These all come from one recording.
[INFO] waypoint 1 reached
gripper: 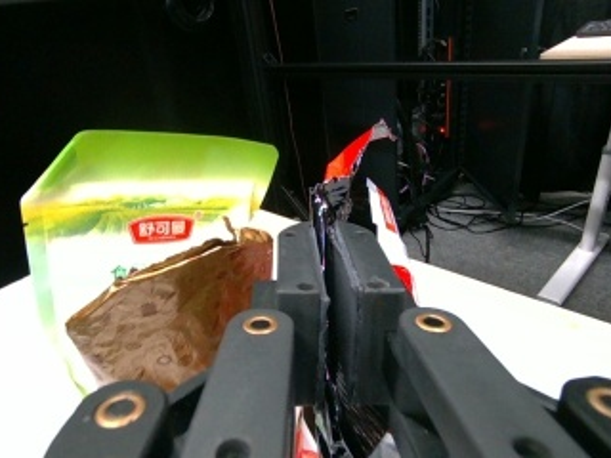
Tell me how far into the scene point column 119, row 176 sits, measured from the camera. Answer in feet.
0.8
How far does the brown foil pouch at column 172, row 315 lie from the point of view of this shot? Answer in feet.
0.5
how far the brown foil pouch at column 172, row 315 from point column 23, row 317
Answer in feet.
1.2
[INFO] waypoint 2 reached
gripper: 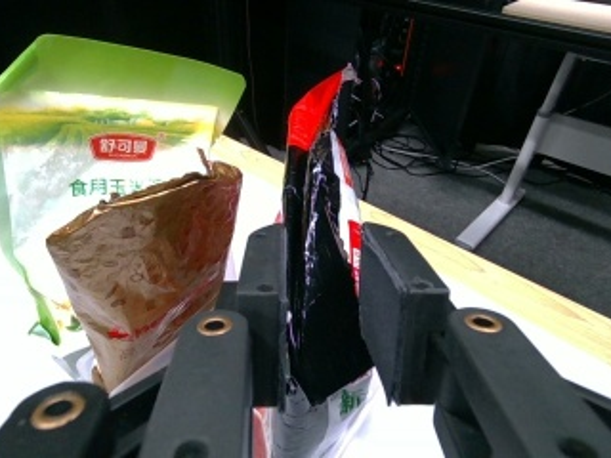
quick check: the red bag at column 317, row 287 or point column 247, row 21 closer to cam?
red bag at column 317, row 287
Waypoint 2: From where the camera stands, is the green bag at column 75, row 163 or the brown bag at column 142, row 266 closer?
brown bag
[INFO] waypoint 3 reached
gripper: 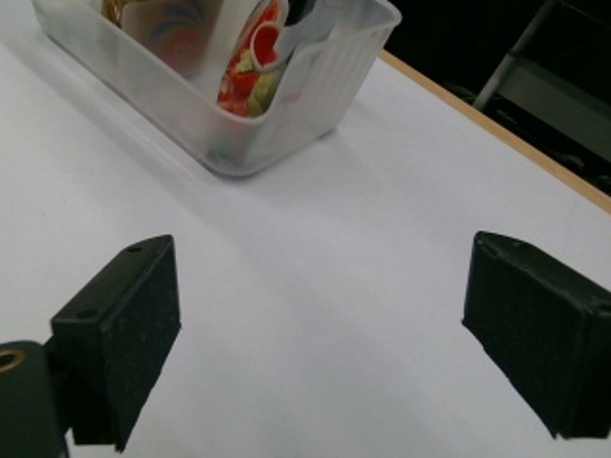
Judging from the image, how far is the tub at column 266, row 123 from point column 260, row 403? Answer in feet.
0.5
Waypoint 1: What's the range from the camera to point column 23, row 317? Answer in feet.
1.4
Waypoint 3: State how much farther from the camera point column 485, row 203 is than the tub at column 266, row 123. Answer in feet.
0.3
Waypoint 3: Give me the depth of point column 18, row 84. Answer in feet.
0.8
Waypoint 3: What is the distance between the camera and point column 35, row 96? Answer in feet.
0.8
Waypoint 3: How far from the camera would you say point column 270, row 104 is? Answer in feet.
0.7
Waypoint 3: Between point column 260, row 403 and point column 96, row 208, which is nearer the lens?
point column 260, row 403
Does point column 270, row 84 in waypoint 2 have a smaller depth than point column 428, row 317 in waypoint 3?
No.
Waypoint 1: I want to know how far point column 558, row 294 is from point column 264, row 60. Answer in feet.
3.9
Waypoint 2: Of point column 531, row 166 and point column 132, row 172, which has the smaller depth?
point column 132, row 172
